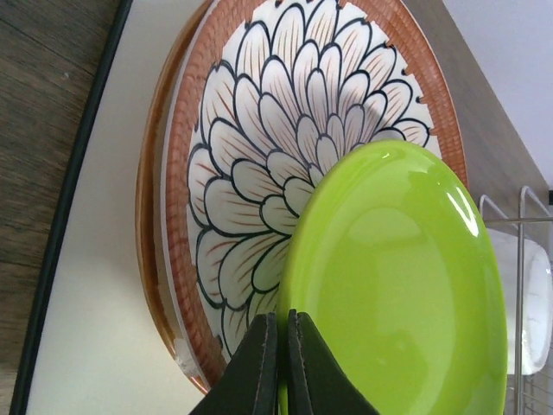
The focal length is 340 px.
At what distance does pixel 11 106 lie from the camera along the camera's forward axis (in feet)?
0.35

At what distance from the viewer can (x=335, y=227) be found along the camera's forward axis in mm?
135

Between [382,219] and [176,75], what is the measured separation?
0.357 ft

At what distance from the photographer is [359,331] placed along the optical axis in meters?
0.14

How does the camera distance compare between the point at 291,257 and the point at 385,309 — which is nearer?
the point at 291,257

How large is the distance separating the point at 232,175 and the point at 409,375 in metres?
0.12

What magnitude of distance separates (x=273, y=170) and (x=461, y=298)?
0.13 meters

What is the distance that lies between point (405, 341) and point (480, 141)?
0.39 meters

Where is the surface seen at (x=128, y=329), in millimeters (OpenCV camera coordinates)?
(-47, 37, 103)

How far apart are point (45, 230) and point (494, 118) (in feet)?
1.86

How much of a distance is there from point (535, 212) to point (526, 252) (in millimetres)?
486

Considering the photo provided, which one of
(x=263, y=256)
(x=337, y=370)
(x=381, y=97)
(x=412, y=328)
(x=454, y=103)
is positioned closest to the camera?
(x=337, y=370)

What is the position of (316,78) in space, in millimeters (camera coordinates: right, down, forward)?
(17, -63, 160)

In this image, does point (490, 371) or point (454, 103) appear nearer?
point (490, 371)

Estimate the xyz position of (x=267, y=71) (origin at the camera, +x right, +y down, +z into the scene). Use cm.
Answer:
(-0.5, -5.5, 13.4)

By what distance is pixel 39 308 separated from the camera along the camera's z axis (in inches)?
3.59

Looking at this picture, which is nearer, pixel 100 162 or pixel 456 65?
pixel 100 162

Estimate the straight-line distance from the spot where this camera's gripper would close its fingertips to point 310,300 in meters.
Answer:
0.03

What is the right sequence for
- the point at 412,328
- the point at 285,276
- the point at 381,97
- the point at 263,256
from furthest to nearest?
1. the point at 381,97
2. the point at 412,328
3. the point at 263,256
4. the point at 285,276

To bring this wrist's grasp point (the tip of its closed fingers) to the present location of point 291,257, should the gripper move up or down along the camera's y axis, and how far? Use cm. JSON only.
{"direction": "up", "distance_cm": 2.1}

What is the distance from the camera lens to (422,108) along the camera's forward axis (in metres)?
0.20

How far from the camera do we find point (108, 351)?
0.325 feet

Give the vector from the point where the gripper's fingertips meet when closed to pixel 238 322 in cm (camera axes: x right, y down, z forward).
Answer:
(-1.5, 0.3, 1.9)

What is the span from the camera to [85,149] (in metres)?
0.10

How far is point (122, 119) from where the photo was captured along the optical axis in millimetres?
110

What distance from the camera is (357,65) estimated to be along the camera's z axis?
175 millimetres

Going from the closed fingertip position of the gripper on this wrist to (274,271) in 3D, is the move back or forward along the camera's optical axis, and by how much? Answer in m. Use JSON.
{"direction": "forward", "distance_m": 0.042}
